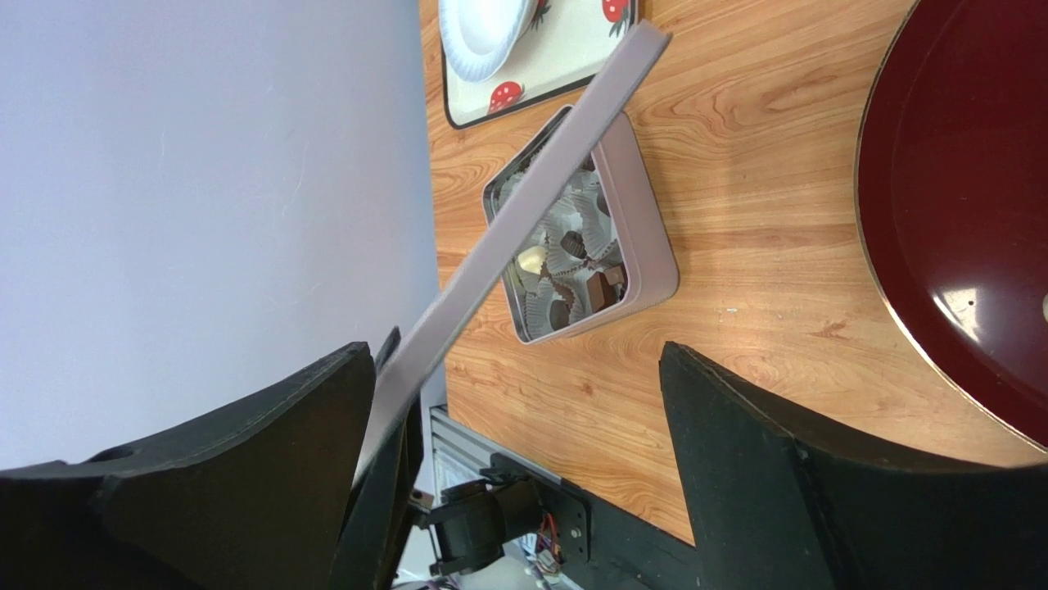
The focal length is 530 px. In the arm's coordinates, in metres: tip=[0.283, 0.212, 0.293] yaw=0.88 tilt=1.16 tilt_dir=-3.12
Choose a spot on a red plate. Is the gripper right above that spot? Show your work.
Red plate: pixel (951, 177)
Spot straight below the gripper: (909, 290)
Error right in the image ≈ 0.012 m
Error up in the image ≈ 0.061 m
Image right, in the arm's axes = (cos(yaw), sin(yaw)) = (cos(0.88), sin(0.88)) = (0.637, 0.771)
Image up, in the arm's axes = (-sin(yaw), cos(yaw)) = (-0.771, 0.637)
Move = error right × image right + error up × image up = 0.012 × (0.637, 0.771) + 0.061 × (-0.771, 0.637) = (-0.039, 0.048) m
New position = tip + move = (0.283, 0.212) + (-0.039, 0.048) = (0.244, 0.260) m
Distance to move = √((-0.039)² + 0.048²) = 0.062 m
Lined up (within 0.02 m)? 0.062 ≥ 0.02, so no
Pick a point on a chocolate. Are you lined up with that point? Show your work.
Chocolate: pixel (573, 244)
Spot straight below the gripper: (909, 290)
Error right in the image ≈ -0.281 m
Error up in the image ≈ 0.021 m
Image right, in the arm's axes = (cos(yaw), sin(yaw)) = (cos(0.88), sin(0.88)) = (0.637, 0.771)
Image up, in the arm's axes = (-sin(yaw), cos(yaw)) = (-0.771, 0.637)
Move = error right × image right + error up × image up = -0.281 × (0.637, 0.771) + 0.021 × (-0.771, 0.637) = (-0.195, -0.203) m
New position = tip + move = (0.283, 0.212) + (-0.195, -0.203) = (0.088, 0.009) m
Distance to move = √((-0.195)² + (-0.203)²) = 0.281 m
Lined up (within 0.02 m)? 0.281 ≥ 0.02, so no
